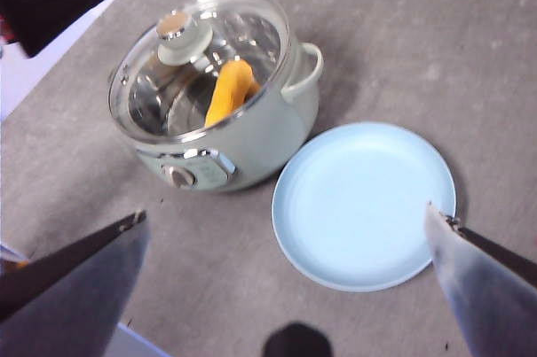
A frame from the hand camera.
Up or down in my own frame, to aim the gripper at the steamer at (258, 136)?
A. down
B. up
A. down
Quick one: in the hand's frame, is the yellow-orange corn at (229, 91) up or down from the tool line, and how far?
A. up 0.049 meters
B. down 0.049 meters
B. down 0.049 meters
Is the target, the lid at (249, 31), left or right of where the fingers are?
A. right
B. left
B. left
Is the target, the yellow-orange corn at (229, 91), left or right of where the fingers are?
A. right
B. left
B. left
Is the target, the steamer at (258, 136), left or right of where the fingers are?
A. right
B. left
B. left
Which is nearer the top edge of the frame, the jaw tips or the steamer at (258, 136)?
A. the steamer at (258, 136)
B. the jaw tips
A. the steamer at (258, 136)
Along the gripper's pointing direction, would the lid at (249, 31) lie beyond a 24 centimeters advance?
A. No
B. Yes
B. Yes
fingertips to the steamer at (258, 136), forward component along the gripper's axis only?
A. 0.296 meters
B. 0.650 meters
A. 0.296 meters
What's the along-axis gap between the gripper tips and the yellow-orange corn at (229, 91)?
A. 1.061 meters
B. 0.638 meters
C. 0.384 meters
C. 0.384 meters
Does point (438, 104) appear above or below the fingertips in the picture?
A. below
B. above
B. above
